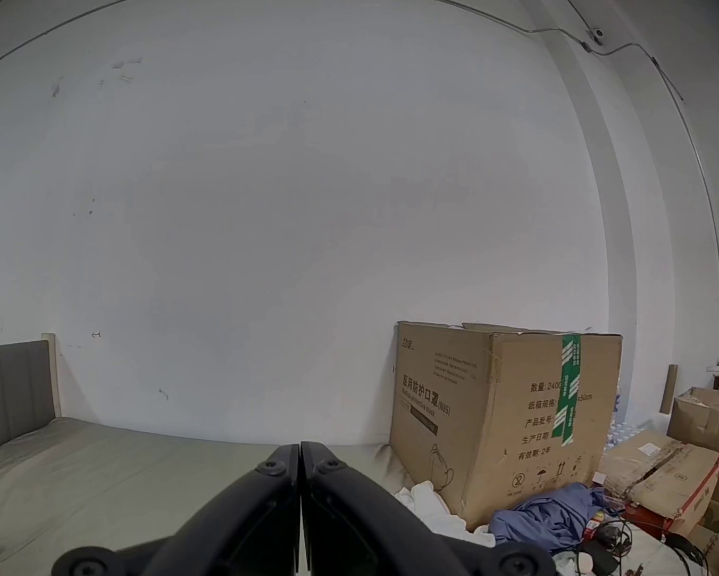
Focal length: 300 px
Operator: distance camera the surface at (332, 70)
No need to be exact.
Robot: around 48 inches
Operator: How far does the surface at (268, 302) sit from the surface at (543, 488)? No need to be exact.
Robot: around 43 inches
Operator: How far from the camera would you say the surface at (268, 302) is? No need to be exact.
Robot: around 43 inches
